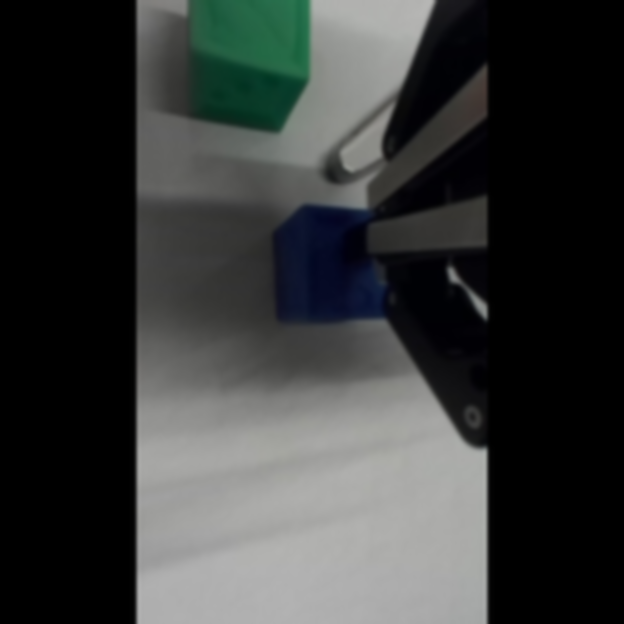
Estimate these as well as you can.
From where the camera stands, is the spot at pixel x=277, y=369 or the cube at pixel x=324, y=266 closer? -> Looking at the spot at pixel x=277, y=369 and the cube at pixel x=324, y=266, what sits nearer the lens is the cube at pixel x=324, y=266.
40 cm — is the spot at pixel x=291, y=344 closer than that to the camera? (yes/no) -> yes
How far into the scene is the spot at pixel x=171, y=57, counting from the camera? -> The spot at pixel x=171, y=57 lies at roughly 18.5 cm from the camera.
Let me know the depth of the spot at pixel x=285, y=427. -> As far as I can tell, the spot at pixel x=285, y=427 is 20.3 cm from the camera.
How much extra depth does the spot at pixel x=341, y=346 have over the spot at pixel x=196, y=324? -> Relative to the spot at pixel x=196, y=324, the spot at pixel x=341, y=346 is further back by 3.0 cm.
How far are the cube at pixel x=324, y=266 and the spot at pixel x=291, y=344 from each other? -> The cube at pixel x=324, y=266 and the spot at pixel x=291, y=344 sit about 6.5 cm from each other.
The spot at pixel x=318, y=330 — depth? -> The range from the camera to the spot at pixel x=318, y=330 is 21.2 cm.
